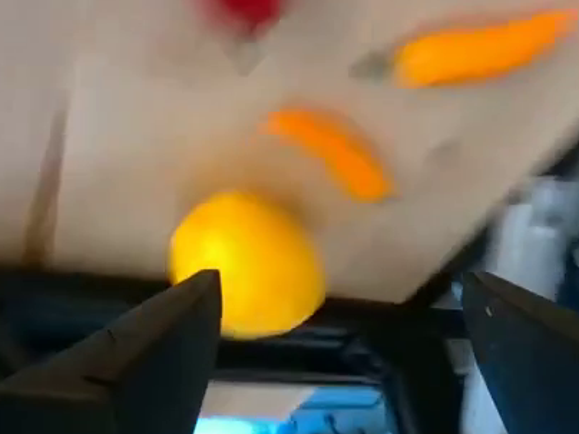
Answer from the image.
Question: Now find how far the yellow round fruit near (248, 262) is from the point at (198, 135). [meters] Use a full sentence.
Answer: Measured point to point, the point at (198, 135) and the yellow round fruit near (248, 262) are 0.050 m apart.

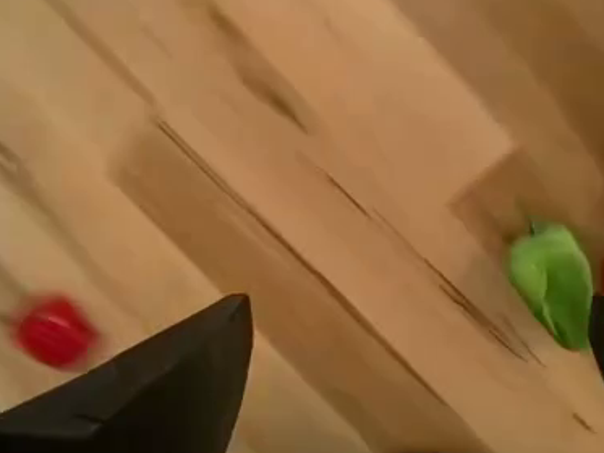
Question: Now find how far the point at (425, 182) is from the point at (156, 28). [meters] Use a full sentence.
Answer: Measured point to point, the point at (156, 28) and the point at (425, 182) are 0.112 m apart.

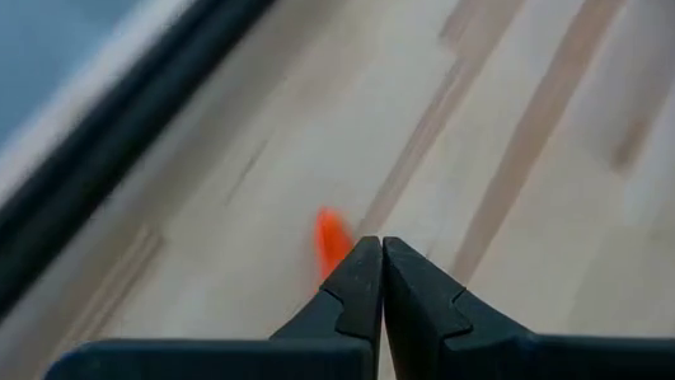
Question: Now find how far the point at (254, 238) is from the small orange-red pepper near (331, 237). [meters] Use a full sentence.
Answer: Measured point to point, the small orange-red pepper near (331, 237) and the point at (254, 238) are 0.031 m apart.

